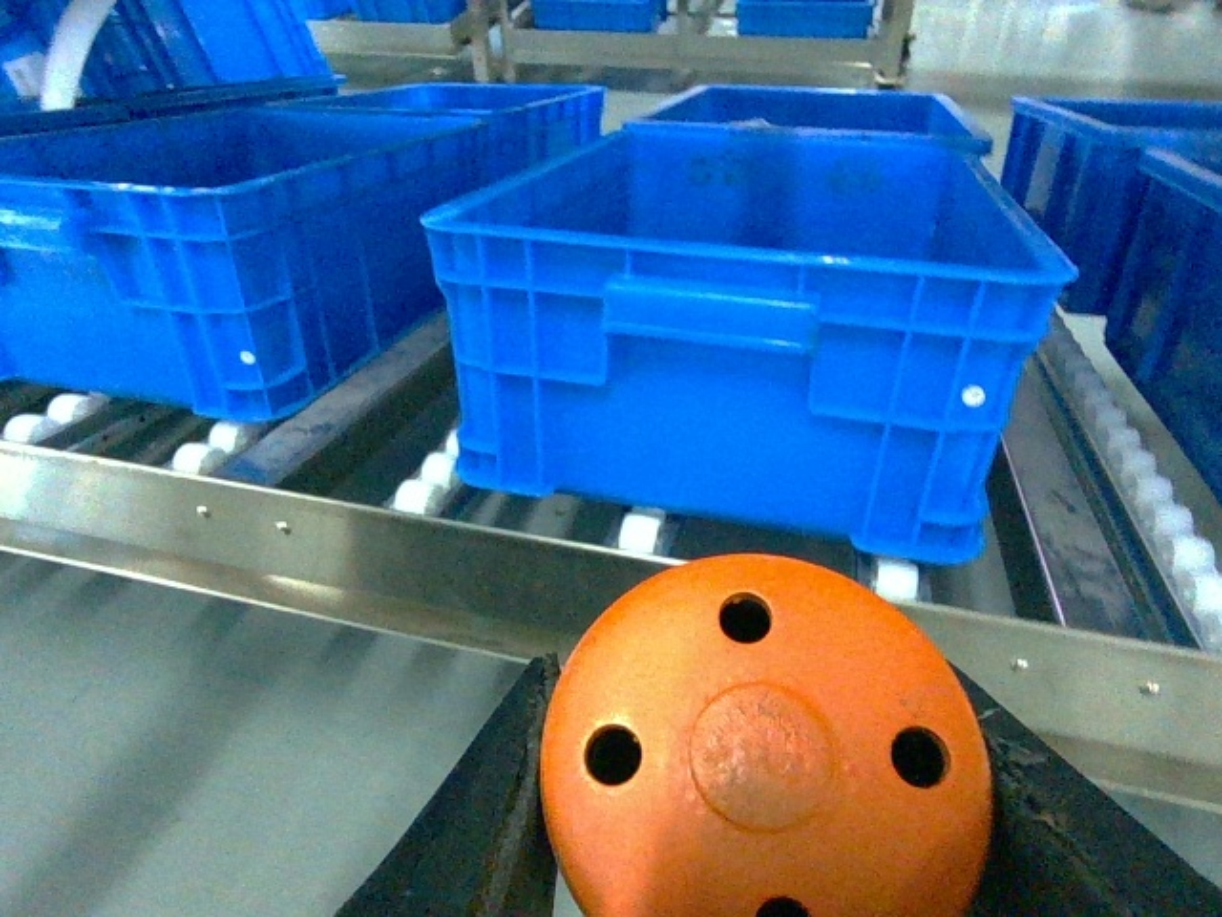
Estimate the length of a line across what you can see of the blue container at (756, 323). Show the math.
True span ≈ 30.1 cm
Opposite edges: (435, 270), (1021, 368)
Span in the image = sqrt((1021 - 435)^2 + (368 - 270)^2) = 594 px
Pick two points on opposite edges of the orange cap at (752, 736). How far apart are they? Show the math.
True span ≈ 4.2 cm
Opposite edges: (545, 736), (980, 736)
Span in the image = 980 - 545 = 435 px
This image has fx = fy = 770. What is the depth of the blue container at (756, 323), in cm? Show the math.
Distance from the camera = focal length * true span / span in the image = 770 * 30.1 / 594 = 39.0 cm
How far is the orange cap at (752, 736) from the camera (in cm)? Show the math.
Distance from the camera = focal length * true span / span in the image = 770 * 4.2 / 435 = 7.4 cm
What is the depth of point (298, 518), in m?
0.45
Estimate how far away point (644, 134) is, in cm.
74.7
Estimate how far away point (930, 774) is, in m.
0.07
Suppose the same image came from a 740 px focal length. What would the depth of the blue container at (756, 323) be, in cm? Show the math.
Distance from the camera = focal length * true span / span in the image = 740 * 30.1 / 594 = 37.5 cm
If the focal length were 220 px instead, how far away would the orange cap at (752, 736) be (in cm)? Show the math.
Distance from the camera = focal length * true span / span in the image = 220 * 4.2 / 435 = 2.1 cm
